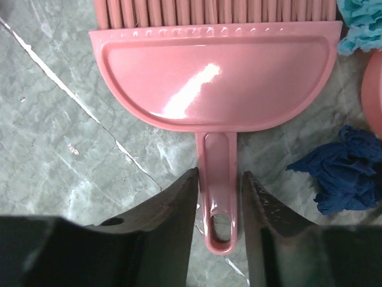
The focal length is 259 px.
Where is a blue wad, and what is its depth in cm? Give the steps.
Position in the image: (348, 168)
Opposite edges: (327, 143), (372, 207)
Size in the image = sqrt((372 - 327)^2 + (207 - 143)^2) = 78 px
Physical size ≈ 4.0 cm
Depth = focal length * physical size / size in the image = 259 * 4.0 / 78 = 13.3 cm
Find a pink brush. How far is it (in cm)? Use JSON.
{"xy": [217, 78], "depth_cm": 13.0}
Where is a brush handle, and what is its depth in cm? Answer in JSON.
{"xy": [217, 173], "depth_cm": 14.9}
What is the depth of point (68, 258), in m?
0.032
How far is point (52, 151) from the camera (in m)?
0.158
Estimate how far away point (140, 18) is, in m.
0.123
